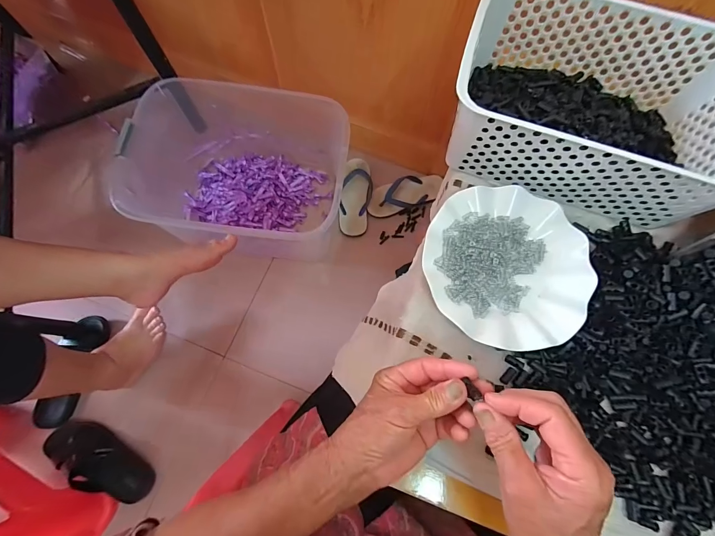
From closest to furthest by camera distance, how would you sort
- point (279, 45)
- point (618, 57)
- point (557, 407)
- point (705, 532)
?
point (557, 407) → point (705, 532) → point (618, 57) → point (279, 45)

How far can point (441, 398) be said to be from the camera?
0.882 ft

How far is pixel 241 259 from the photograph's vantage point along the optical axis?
85.7 centimetres

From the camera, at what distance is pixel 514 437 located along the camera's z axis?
244 millimetres

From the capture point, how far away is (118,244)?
1.014m

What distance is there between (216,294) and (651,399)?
32.33 inches

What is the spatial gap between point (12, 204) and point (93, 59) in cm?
57.0

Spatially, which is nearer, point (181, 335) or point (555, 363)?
point (555, 363)

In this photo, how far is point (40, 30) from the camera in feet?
3.074

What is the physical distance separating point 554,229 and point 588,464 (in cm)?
25.4

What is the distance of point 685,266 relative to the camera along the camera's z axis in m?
0.334

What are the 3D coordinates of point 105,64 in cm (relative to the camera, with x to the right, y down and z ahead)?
(-78.0, -63.0, 101.2)

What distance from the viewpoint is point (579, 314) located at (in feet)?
1.134

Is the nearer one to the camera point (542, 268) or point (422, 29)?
point (542, 268)

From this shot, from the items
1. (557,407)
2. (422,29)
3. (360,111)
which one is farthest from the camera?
(360,111)

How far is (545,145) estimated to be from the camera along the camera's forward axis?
0.323 meters

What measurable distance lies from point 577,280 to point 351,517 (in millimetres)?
359

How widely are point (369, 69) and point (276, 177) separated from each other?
14.39 inches

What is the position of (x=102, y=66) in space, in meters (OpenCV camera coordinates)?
(-0.791, -0.624, 1.015)

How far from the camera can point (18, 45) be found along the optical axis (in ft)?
2.741

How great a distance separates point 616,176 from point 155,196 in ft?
3.217

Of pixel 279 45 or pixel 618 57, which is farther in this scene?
pixel 279 45

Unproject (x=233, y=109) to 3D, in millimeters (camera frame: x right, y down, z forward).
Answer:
(-373, -475, 984)
